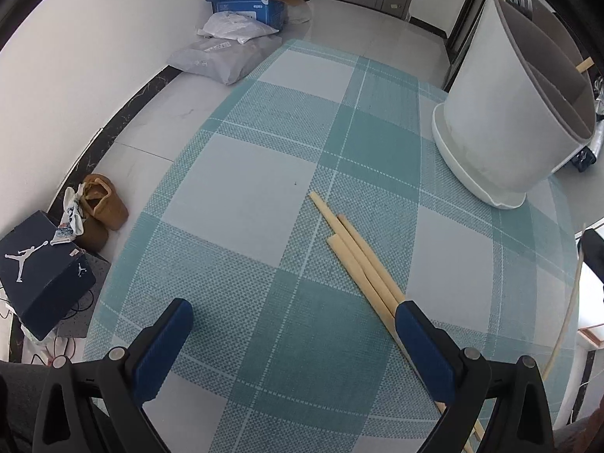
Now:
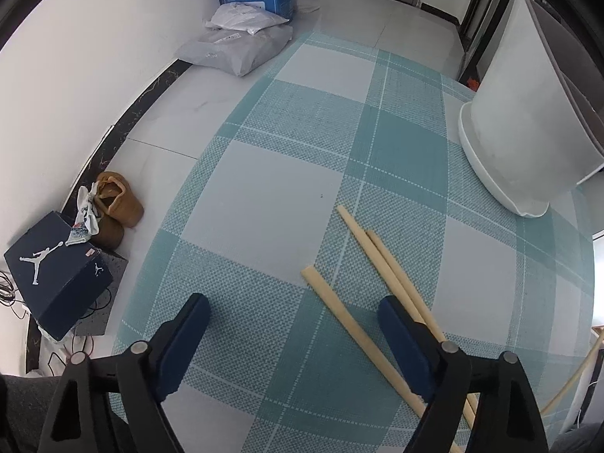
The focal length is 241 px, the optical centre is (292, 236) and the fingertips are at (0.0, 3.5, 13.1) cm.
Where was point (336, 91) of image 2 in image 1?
[314, 92]
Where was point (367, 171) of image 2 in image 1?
[340, 162]
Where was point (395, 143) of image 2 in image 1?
[368, 139]
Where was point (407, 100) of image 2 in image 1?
[383, 101]
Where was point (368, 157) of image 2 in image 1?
[342, 150]
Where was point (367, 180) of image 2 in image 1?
[340, 170]
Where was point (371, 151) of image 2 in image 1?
[344, 144]
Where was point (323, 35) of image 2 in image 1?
[308, 43]
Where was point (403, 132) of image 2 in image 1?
[376, 129]
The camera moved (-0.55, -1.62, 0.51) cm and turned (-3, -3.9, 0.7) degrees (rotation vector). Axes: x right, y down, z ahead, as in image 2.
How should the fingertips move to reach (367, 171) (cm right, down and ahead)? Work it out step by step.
Match in image 1: (340, 162)
Lens distortion: small
Corrected for the turn = (340, 162) rotated by (3, 3.9, -0.7) degrees = (357, 146)
Shift in y = 146 − 171 = -25 px
Pixels from centre = 146 − 236 = -90 px
Depth = (focal length × move down − pixels from centre × move ahead) / shift = (241 × (-1.62) − (-90) × 0.51) / (-25) = (-390.42 − (-45.9)) / (-25) = -344.52 / (-25) = 13.8 cm
Right of the camera ≈ 4.6 cm
Down from the camera ≈ -3.9 cm
Offset = (right, down, depth) − fingertips = (4.6, -3.9, 13.8) − (0.0, 3.5, 13.1) = (4.6, -7.4, 0.7) cm
Is that point where the fingertips would close? no
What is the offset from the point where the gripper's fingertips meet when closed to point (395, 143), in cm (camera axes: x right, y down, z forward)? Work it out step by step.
Match in image 1: (368, 139)
Lens distortion: large, but it mostly cancels out here
Corrected for the turn = (368, 139) rotated by (3, 3.9, -0.7) degrees = (387, 120)
Shift in y = 120 − 143 = -23 px
Pixels from centre = 120 − 236 = -116 px
Depth = (focal length × move down − pixels from centre × move ahead) / shift = (241 × (-1.62) − (-116) × 0.51) / (-23) = (-390.42 − (-59.16)) / (-23) = -331.26 / (-23) = 14.4 cm
Right of the camera ≈ 7.0 cm
Down from the camera ≈ -6.3 cm
Offset = (right, down, depth) − fingertips = (7.0, -6.3, 14.4) − (0.0, 3.5, 13.1) = (7.0, -9.8, 1.3) cm
Is that point where the fingertips would close? no
